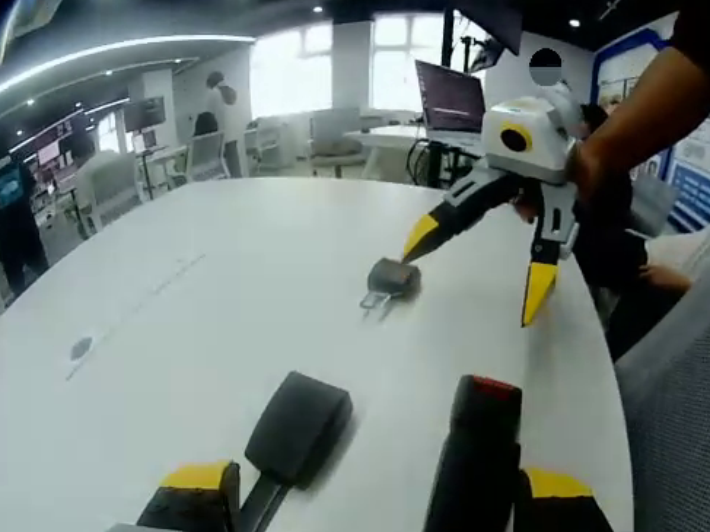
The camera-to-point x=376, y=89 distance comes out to 399.2 centimeters.
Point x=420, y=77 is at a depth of 72.4 centimeters.
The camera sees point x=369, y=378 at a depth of 24.3 centimeters.
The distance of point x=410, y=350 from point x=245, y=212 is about 51.4 centimeters.
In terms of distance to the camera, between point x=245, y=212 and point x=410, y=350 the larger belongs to point x=245, y=212.
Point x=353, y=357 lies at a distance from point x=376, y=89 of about 460.3 centimeters.
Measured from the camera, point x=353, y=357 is 26.4 centimeters away.
